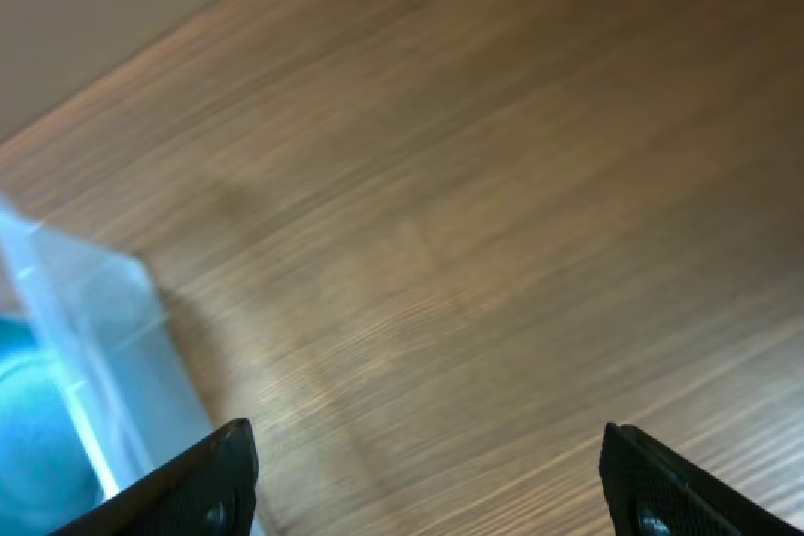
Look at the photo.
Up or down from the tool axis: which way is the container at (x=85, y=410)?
Down
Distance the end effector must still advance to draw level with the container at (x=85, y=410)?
Roughly 14.3 centimeters
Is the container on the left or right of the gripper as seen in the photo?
Left
